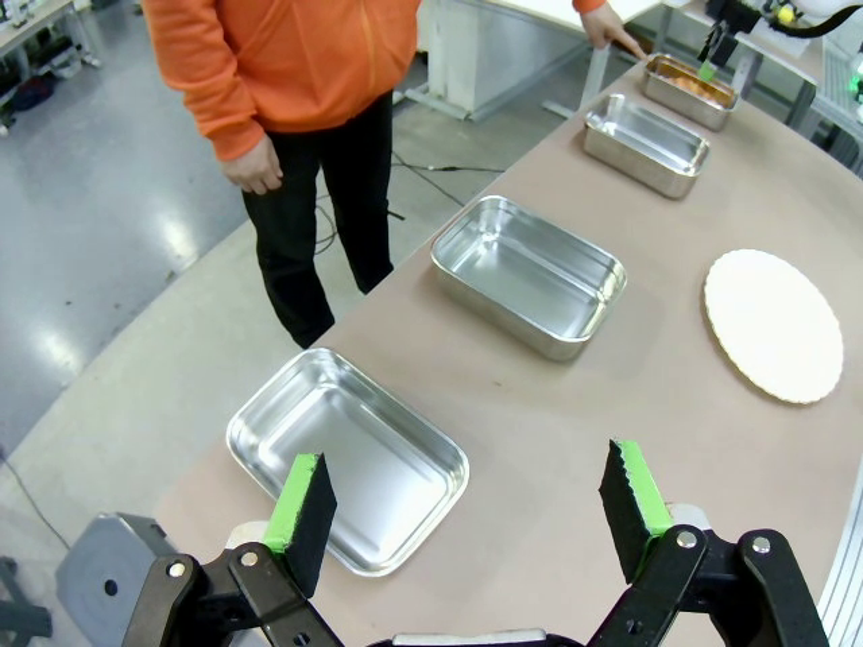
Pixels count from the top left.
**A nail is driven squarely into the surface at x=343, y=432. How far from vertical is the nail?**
roughly 1 deg

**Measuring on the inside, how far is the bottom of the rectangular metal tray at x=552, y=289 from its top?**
roughly 0.049 metres

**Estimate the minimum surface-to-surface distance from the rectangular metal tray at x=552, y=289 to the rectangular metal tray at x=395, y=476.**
roughly 0.125 metres

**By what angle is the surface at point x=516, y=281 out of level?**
roughly 1 deg

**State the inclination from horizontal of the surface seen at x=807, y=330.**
roughly 3 deg

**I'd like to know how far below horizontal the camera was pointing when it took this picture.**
roughly 57 deg

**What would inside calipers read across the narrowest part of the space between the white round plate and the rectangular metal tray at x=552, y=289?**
roughly 0.120 metres

